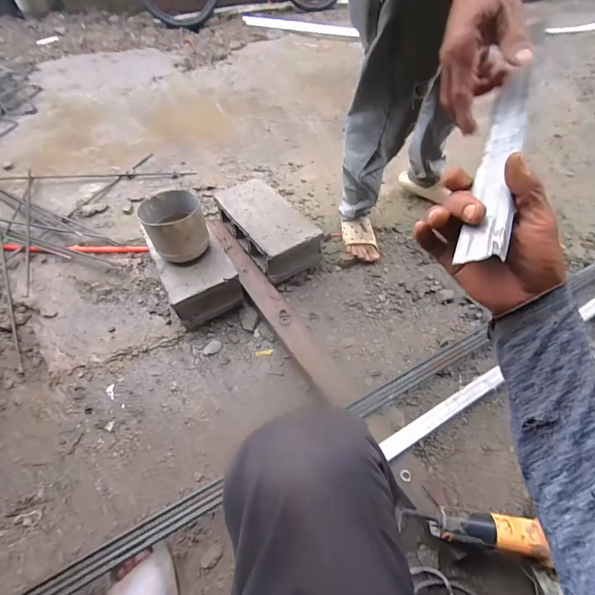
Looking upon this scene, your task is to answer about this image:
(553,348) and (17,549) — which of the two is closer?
(553,348)

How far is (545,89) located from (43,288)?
2.232 metres

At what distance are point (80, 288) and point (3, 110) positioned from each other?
1.358 m

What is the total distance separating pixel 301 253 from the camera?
3.405ft

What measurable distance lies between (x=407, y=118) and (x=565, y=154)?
104.9cm

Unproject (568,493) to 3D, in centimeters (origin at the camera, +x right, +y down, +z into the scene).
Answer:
(21.8, 15.7, 27.7)

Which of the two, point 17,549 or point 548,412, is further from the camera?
point 17,549

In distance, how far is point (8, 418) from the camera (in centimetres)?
87.2

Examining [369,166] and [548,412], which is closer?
[548,412]

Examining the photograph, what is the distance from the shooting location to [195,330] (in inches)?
39.61

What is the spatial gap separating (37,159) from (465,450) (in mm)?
1955

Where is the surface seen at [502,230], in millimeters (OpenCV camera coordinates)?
(163, -54, 275)

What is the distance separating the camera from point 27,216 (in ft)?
4.173

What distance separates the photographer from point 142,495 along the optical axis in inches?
29.65

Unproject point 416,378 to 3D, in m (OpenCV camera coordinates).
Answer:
(0.289, 0.197, 0.836)

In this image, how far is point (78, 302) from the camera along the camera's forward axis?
1.072 metres

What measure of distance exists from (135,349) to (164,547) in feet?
1.609

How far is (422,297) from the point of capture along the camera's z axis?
106.1 cm

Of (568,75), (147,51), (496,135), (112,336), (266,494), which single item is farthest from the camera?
(147,51)

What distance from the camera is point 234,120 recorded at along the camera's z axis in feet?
5.602

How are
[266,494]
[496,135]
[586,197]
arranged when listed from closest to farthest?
[266,494] < [496,135] < [586,197]

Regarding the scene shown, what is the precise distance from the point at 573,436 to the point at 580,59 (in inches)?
91.74

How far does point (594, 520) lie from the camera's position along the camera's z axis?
26.4 centimetres
